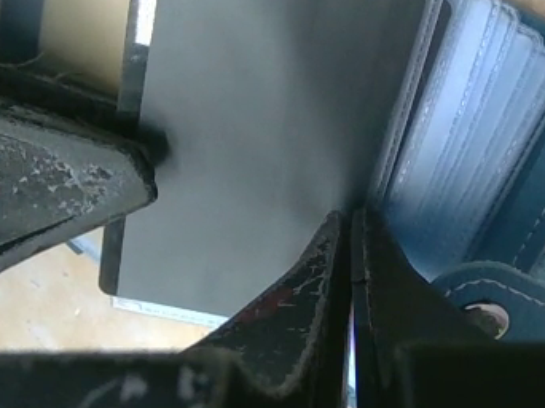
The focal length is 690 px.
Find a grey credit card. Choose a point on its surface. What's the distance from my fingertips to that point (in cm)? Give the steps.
Where the fingertips would meet: pixel (356, 222), depth ~ 14.9 cm
Grey credit card: pixel (273, 35), depth ~ 13.1 cm
Ahead = object depth - fingertip depth = 13.1 - 14.9 = -1.8 cm
Right of the fingertips ~ -1.5 cm
Down from the fingertips ~ -3.8 cm
Straight-line distance = sqrt(ahead**2 + right**2 + down**2) = sqrt((-1.8)**2 + (-1.5)**2 + (-3.8)**2) = 4.5 cm
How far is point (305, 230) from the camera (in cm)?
14.6
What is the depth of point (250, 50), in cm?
13.3
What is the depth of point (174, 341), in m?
0.200
